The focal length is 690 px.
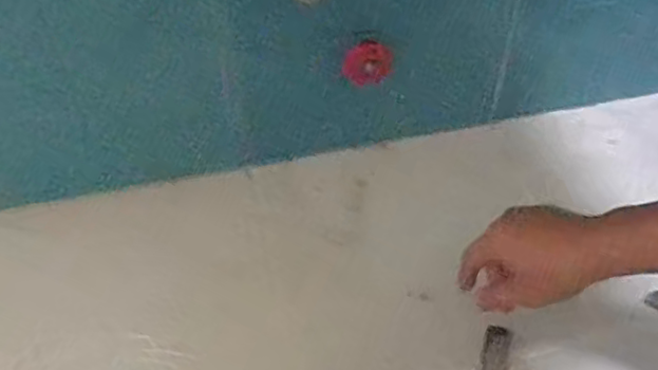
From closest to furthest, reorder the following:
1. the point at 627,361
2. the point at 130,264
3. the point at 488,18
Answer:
1. the point at 627,361
2. the point at 130,264
3. the point at 488,18

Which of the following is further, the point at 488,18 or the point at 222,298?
the point at 488,18

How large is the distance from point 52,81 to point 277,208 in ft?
0.85

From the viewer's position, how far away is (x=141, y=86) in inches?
28.55

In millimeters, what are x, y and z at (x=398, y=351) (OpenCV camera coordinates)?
(68, 161, 676)

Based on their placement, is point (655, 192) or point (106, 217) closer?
point (106, 217)

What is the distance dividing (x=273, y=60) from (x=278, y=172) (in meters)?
0.15

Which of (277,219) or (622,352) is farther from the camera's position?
(277,219)

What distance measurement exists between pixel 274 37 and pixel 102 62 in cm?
16.8

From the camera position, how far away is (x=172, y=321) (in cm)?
69.1

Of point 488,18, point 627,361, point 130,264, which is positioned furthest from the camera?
point 488,18

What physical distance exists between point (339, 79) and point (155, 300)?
29.7 cm

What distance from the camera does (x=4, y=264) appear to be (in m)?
0.74

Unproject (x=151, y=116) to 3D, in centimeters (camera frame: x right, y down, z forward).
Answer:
(-18.8, -7.3, 75.4)

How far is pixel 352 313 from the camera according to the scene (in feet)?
2.31

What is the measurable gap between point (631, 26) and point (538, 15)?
0.15 m

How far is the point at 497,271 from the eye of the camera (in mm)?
568

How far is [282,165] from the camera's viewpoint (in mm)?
817

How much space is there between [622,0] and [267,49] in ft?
1.51

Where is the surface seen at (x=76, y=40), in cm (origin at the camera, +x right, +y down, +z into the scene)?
(-23.8, -13.7, 67.4)

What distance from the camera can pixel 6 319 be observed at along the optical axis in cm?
69.6

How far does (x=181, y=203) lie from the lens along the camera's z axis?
2.533 ft

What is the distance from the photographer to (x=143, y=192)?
783 mm
